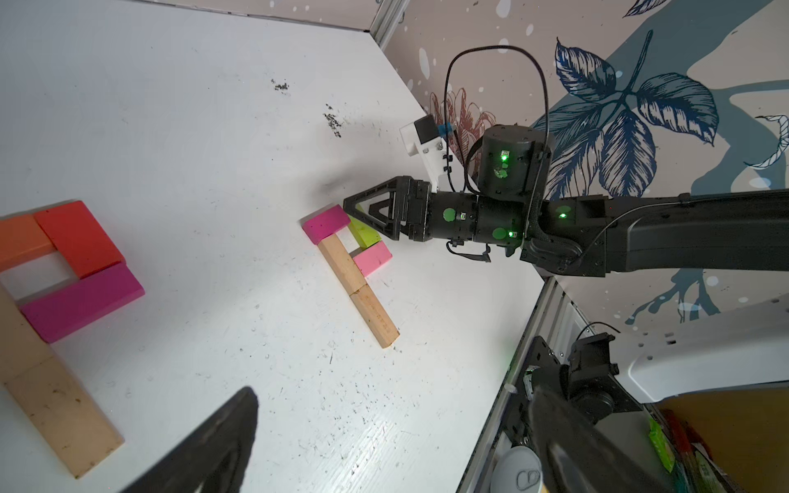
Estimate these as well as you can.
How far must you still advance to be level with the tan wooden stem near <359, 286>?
Something like 22.9 centimetres.

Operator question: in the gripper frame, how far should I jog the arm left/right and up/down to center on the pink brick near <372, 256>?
Go 2.8 centimetres to the left and 10.4 centimetres down.

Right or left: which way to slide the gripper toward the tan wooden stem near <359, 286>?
Looks like left.

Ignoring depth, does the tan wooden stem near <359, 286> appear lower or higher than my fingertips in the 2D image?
In the 2D image, the tan wooden stem near <359, 286> appears higher than the fingertips.

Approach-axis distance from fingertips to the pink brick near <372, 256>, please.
27.2 centimetres along the approach axis.

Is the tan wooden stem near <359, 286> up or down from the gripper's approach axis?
You'd move down.

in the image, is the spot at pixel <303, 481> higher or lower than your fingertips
The spot at pixel <303, 481> is lower in the image.

